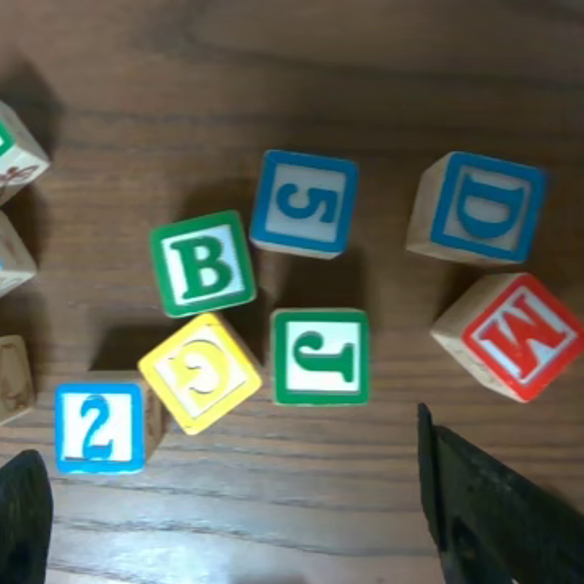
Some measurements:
Q1. how far left-right is the yellow cube at <197, 368> relative to the hand
Tell me briefly.
A1. Around 0.7 cm left.

Q2. I'm trying to aim at the blue-topped cube at <309, 184> — tell me the sideways and up/down shift. Tell me briefly.
A2. I'd say 2.8 cm right and 3.2 cm up.

Q3. Along the line the hand is pointing, how far ahead of the fingertips does the yellow cube at <197, 368> lie? Tell me briefly.
A3. Around 7.4 cm to go.

